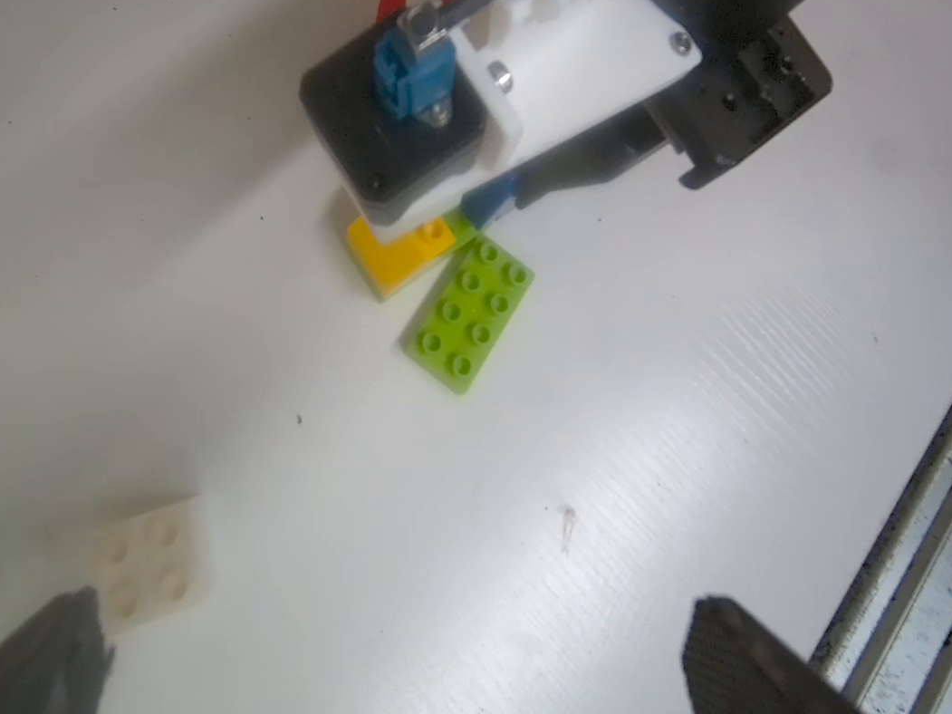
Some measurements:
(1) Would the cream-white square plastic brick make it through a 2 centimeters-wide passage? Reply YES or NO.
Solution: NO
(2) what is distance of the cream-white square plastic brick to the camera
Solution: 19.9 centimeters
